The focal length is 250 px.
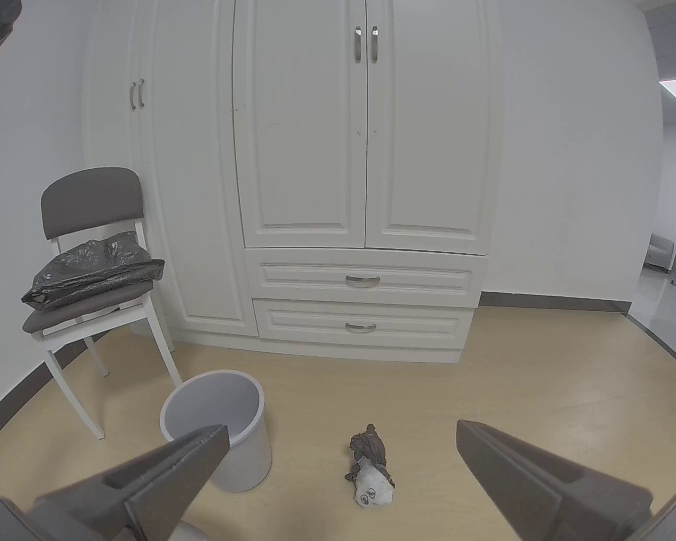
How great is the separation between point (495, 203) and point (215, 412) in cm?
98.3

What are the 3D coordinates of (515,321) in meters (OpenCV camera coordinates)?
(0.987, 0.257, 1.180)

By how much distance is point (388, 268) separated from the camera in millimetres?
772

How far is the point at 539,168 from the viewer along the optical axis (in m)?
1.093

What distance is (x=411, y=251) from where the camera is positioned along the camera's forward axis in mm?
748

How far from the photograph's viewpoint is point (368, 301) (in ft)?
2.669

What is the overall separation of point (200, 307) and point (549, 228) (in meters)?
1.844

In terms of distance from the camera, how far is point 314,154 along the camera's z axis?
695 millimetres

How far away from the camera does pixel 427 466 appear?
495 millimetres

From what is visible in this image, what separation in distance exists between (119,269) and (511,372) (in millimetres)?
1351

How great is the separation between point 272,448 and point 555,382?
106.2cm

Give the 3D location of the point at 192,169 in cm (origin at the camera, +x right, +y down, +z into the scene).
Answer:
(-48.2, -35.0, 74.0)

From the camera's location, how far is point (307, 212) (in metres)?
0.754

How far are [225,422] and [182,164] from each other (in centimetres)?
82.1

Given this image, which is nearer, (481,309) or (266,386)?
(266,386)

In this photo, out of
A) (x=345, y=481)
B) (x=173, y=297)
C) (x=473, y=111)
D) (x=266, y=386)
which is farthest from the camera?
(x=173, y=297)

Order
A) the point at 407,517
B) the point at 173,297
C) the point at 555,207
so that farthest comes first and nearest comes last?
the point at 555,207
the point at 173,297
the point at 407,517

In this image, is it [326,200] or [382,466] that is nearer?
[382,466]

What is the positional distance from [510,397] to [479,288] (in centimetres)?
41.0

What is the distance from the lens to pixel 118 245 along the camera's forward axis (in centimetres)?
66.8

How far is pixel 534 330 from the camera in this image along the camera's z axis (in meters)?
1.083

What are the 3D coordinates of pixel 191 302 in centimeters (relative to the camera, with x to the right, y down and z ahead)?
(-60.1, 11.8, 92.4)

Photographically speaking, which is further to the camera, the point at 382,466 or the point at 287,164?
the point at 287,164
